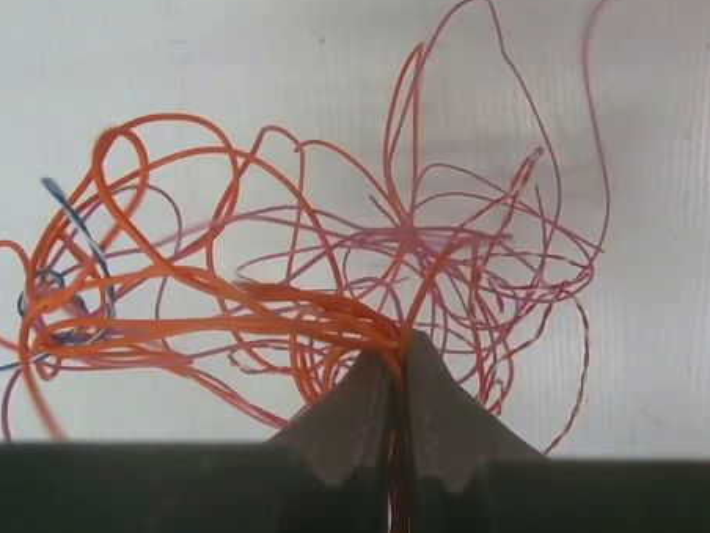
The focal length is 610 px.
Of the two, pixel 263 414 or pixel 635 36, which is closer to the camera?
pixel 635 36

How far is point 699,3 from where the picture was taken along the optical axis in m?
0.238

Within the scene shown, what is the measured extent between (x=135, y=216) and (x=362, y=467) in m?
0.334

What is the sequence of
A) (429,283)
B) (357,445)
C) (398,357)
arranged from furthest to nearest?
(429,283)
(398,357)
(357,445)

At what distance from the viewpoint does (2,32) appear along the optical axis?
382 millimetres

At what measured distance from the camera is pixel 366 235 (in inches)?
12.47

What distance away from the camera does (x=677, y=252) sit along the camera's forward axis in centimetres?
26.2

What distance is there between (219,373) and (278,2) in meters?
0.210

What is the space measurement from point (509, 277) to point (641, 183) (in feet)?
0.240

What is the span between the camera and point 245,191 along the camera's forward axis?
0.339 meters

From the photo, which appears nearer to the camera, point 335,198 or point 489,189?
point 489,189

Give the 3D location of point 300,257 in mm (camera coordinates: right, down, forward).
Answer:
(-28, -6, 335)

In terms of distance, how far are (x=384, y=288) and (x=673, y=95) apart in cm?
16.1

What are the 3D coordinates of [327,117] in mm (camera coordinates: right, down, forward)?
(-13, -75, 311)

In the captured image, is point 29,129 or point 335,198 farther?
point 29,129

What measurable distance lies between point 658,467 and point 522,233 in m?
0.262

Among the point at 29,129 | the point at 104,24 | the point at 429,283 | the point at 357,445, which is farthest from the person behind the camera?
the point at 29,129

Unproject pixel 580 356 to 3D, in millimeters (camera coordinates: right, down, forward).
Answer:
(109, 43, 289)

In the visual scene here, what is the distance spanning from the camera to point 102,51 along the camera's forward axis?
35.6 cm

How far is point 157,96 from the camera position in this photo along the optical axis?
1.142ft

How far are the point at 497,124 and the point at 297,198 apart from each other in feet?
0.362

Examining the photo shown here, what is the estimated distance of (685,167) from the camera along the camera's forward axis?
253mm

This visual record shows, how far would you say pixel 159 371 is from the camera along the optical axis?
0.395m
